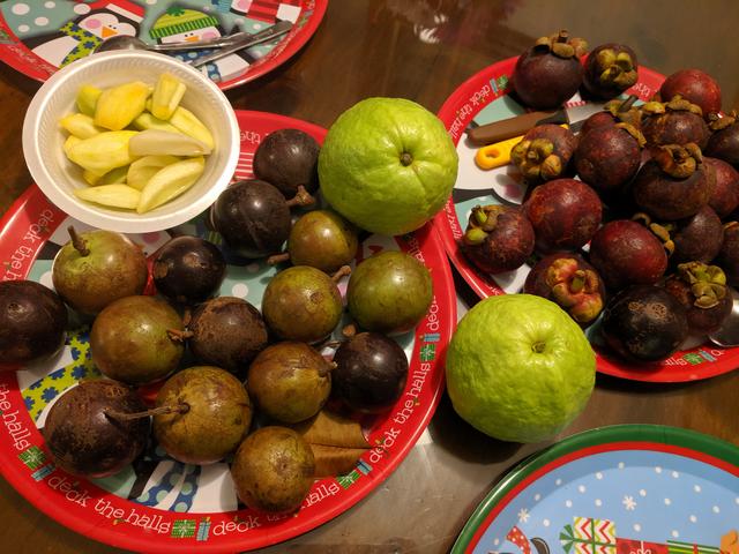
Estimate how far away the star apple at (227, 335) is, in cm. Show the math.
Edge pixels: (187, 339), (268, 339)
Actual size ~ 5.5 cm
Apparent size = 268 - 187 = 81 px
Focal length ~ 550 px
Depth = focal length * actual size / apparent size = 550 * 5.5 / 81 = 37.3 cm
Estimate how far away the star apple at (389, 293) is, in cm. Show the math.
Edge pixels: (345, 293), (433, 294)
Actual size ~ 6.5 cm
Apparent size = sqrt((433 - 345)**2 + (294 - 293)**2) = 88 px
Depth = focal length * actual size / apparent size = 550 * 6.5 / 88 = 40.6 cm
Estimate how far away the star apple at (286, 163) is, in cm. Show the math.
Edge pixels: (287, 128), (287, 198)
Actual size ~ 5.6 cm
Apparent size = 198 - 128 = 70 px
Depth = focal length * actual size / apparent size = 550 * 5.6 / 70 = 44.0 cm
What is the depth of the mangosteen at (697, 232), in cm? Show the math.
Edge pixels: (705, 207), (705, 262)
Actual size ~ 4.6 cm
Apparent size = 262 - 207 = 55 px
Depth = focal length * actual size / apparent size = 550 * 4.6 / 55 = 46.0 cm
